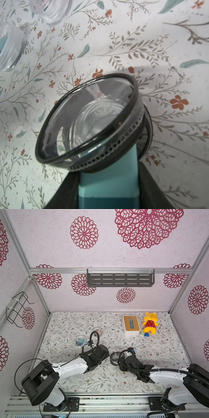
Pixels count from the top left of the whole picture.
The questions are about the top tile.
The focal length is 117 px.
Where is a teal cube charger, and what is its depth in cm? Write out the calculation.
Location: (108, 180)
Endpoints: (79, 177), (138, 176)
Span in the image = √((138 − 79)² + (177 − 176)²) = 59 px
Real span ≈ 3.7 cm
Distance = focal length × real span ÷ span in the image = 117 × 3.7 ÷ 59 = 7.3 cm
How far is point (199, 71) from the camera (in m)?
0.113
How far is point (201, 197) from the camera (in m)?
0.093
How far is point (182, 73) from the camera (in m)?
0.119
